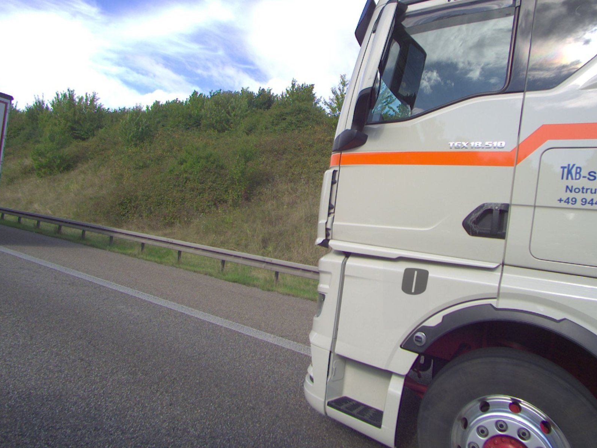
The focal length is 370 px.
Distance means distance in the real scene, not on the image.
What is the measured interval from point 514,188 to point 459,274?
547 millimetres

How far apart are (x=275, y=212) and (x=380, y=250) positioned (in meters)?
14.8

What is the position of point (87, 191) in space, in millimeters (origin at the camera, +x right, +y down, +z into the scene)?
(-14971, -2185, 27140)

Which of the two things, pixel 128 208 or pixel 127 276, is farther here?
pixel 128 208

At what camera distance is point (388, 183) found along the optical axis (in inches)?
93.5

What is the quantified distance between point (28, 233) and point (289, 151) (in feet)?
47.5

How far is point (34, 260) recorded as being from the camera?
30.1 feet

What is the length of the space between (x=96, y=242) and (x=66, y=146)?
78.4ft

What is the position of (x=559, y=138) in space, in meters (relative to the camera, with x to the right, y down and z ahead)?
(1.36, -0.43, 1.85)

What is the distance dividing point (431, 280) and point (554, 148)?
94cm

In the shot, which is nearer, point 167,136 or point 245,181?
point 245,181

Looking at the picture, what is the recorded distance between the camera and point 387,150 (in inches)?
94.3

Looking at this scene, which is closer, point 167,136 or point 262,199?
point 262,199

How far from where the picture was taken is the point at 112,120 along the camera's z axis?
47.2 meters

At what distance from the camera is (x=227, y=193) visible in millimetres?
19726

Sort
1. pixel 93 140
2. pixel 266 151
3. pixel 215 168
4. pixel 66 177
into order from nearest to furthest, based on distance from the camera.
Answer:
pixel 215 168
pixel 266 151
pixel 66 177
pixel 93 140

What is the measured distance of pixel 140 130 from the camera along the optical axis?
1329 inches

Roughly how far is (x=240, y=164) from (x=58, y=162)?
22624 mm

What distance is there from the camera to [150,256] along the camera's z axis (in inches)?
531

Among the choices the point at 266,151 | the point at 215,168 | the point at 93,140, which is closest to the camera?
the point at 215,168

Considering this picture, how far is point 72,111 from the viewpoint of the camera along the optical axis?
4630 centimetres

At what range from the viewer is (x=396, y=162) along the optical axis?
237cm

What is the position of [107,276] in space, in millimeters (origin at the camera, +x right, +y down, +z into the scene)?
(-4109, 1102, 8185)
